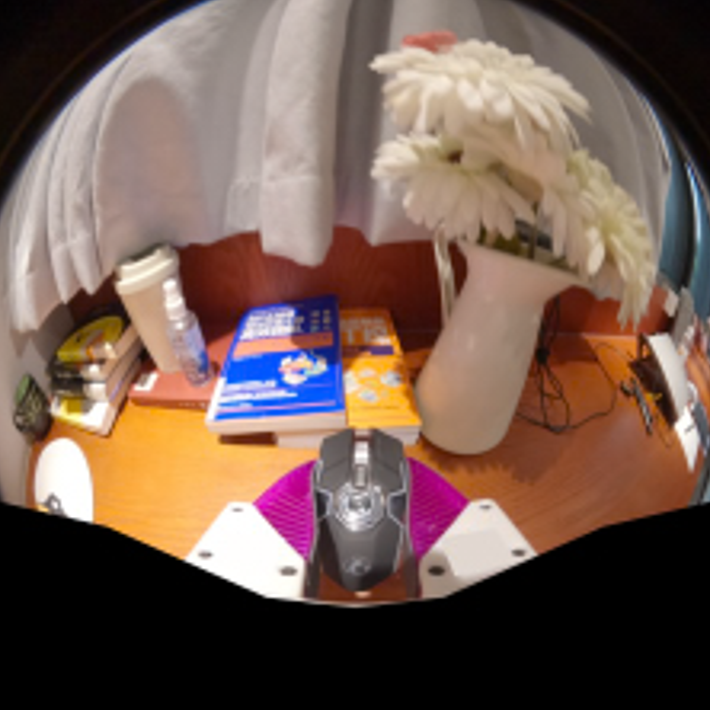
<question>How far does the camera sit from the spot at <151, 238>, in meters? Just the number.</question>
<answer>0.242</answer>
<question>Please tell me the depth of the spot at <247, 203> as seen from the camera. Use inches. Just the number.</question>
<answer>11.4</answer>
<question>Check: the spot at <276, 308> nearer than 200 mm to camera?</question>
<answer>Nope</answer>
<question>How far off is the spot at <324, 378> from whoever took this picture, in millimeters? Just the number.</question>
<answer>284</answer>
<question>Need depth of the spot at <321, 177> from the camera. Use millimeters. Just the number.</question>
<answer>170</answer>
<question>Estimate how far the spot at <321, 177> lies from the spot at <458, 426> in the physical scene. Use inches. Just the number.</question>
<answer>10.0</answer>
